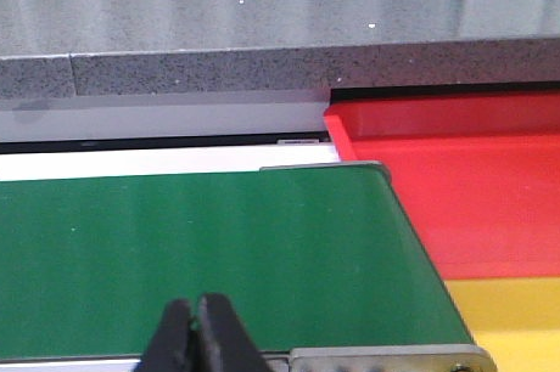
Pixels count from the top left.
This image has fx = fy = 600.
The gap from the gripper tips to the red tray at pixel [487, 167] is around 44.1 centimeters.
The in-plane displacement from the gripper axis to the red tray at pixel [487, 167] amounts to 23.2 centimeters right and 9.0 centimeters down.
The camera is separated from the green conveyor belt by 29.9 centimeters.
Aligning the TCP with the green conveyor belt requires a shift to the left.
